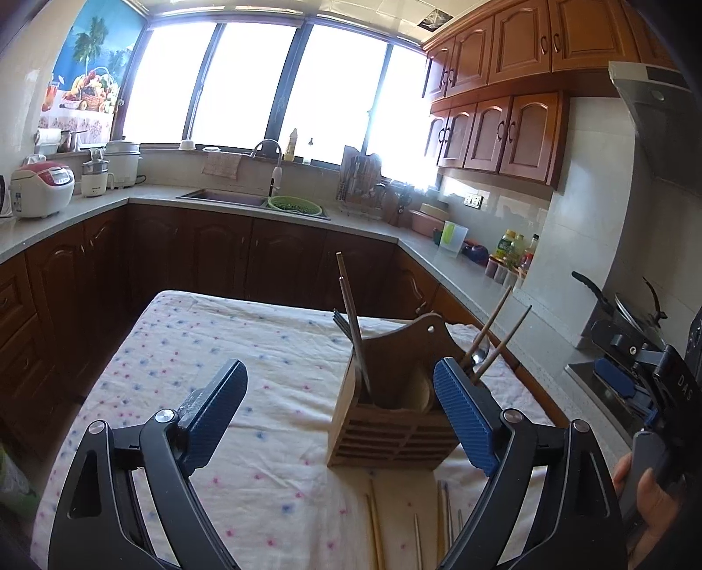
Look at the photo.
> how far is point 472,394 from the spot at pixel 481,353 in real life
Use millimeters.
218 mm
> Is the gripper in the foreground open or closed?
It is open.
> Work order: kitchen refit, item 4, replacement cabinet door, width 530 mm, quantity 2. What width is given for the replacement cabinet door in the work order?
The work order gives a width of 530 mm.
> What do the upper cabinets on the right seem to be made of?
The upper cabinets seem to be made of wood.
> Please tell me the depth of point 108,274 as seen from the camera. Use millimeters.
956 mm
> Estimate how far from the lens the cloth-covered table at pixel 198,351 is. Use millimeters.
377 mm
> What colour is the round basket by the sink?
The round basket by the sink is green.
